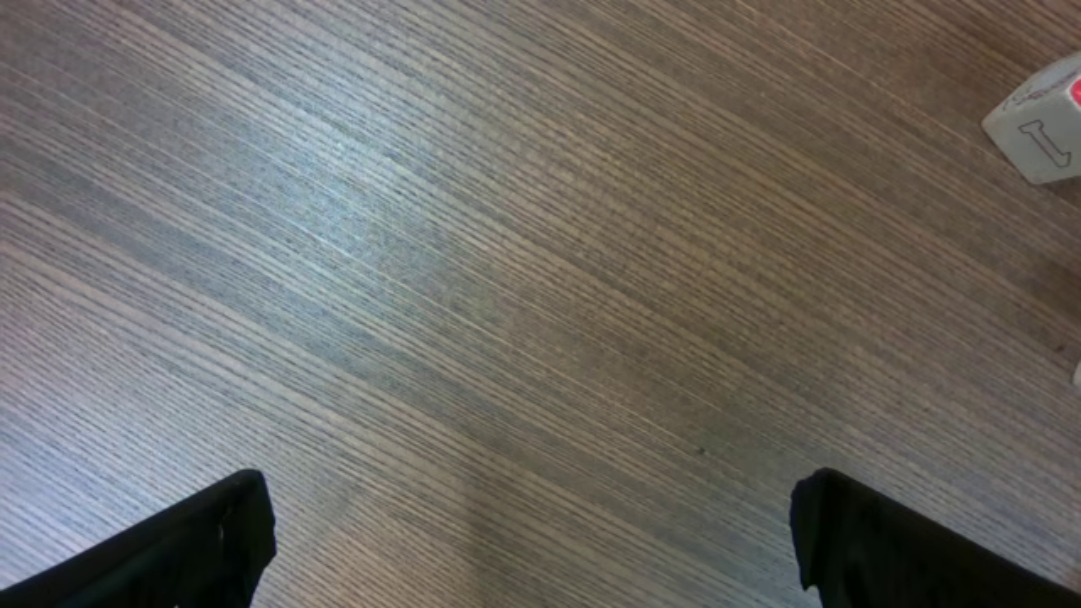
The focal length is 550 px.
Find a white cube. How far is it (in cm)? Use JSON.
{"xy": [1034, 124], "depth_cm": 17.6}
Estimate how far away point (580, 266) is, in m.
0.192
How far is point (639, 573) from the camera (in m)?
0.191
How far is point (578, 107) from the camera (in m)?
0.192
